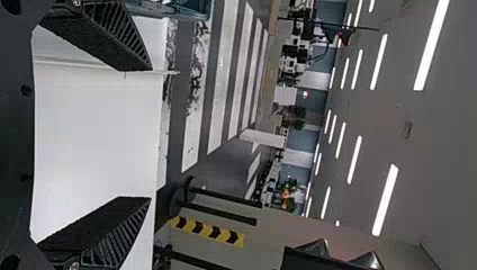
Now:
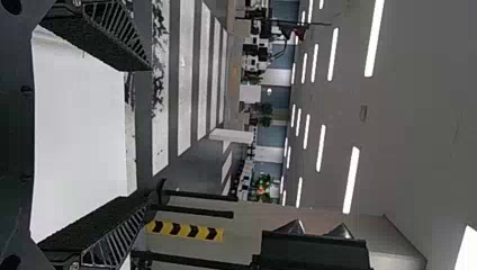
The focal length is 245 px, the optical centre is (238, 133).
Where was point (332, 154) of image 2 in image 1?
[366, 168]
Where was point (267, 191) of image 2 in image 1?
[292, 196]
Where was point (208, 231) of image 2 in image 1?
[230, 234]
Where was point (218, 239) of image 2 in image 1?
[239, 244]
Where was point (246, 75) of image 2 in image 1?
[283, 77]
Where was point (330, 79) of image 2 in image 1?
[372, 88]
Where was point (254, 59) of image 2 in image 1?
[293, 60]
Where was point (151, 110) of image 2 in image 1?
[186, 109]
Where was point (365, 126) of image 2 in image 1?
[407, 144]
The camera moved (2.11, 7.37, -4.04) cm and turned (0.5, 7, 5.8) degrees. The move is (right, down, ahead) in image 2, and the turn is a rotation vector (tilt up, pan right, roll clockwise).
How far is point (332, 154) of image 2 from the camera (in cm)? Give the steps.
Same point in image 1: (366, 168)
Lens distortion: small
With the camera's turn undone = (366, 168) rotated by (-0.5, -7, -5.8) degrees = (333, 157)
Parallax in y = 157 − 154 = 3 px, too small to triangulate
Depth ≈ 541.0 cm
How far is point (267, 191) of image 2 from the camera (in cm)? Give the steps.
Same point in image 1: (292, 196)
Lens distortion: small
With the camera's turn undone = (292, 196) rotated by (-0.5, -7, -5.8) degrees = (267, 193)
Parallax in y = 193 − 191 = 2 px, too small to triangulate
Depth ≈ 1089.0 cm
